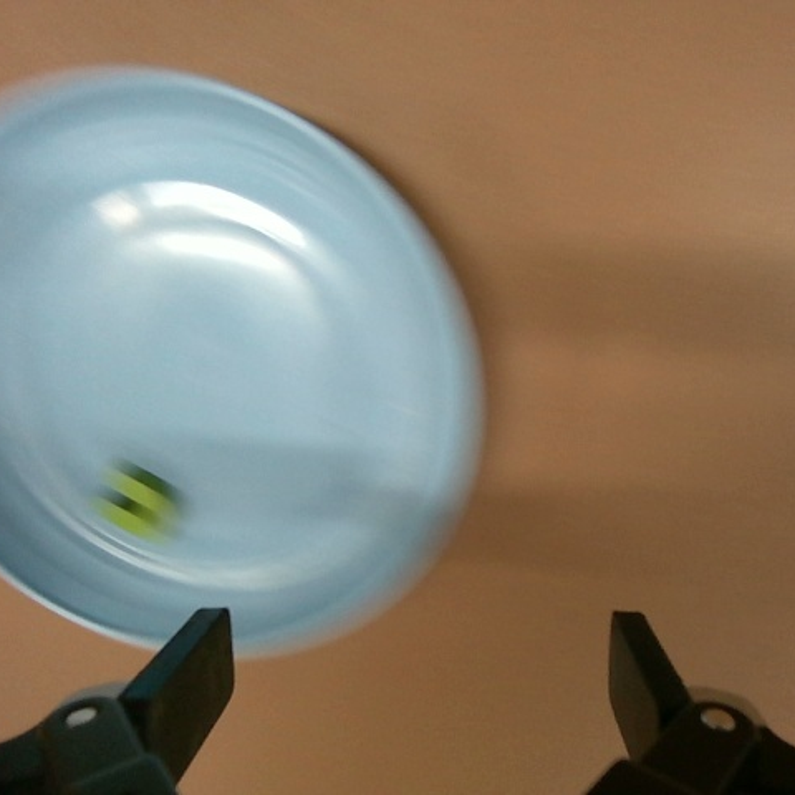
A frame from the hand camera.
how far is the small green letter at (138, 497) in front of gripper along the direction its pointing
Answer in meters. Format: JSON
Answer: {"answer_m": 0.08}
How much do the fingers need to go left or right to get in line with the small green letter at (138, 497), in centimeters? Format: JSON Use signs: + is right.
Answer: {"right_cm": -11}
